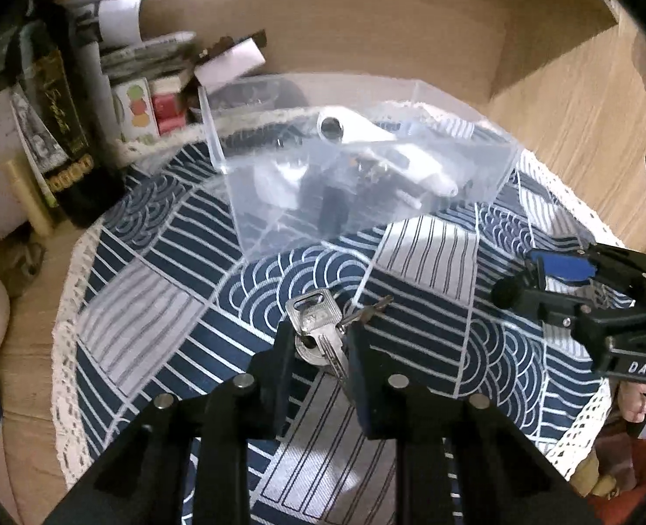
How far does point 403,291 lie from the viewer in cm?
16.1

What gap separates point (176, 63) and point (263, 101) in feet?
0.322

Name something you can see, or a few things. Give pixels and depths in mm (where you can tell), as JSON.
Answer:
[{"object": "blue patterned cloth", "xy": [427, 260], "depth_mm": 178}, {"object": "dark wine bottle", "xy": [60, 125]}]

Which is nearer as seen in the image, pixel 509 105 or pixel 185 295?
pixel 185 295

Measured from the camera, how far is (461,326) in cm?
14.8

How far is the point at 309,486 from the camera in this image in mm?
89

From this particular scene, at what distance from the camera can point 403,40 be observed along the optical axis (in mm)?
283

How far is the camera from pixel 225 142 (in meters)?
0.236

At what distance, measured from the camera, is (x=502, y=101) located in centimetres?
35.1

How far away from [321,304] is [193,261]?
86mm

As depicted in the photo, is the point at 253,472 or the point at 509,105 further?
the point at 509,105

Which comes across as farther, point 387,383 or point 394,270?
point 394,270

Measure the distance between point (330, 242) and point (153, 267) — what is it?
0.395 ft

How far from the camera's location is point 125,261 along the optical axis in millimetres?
152

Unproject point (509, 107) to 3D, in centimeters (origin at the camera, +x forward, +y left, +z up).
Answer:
(34.1, -34.3, 28.5)

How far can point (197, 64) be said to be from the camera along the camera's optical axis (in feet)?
0.651

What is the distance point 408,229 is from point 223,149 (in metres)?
0.189

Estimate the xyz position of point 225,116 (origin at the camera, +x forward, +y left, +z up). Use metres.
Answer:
(0.225, 0.096, 0.144)
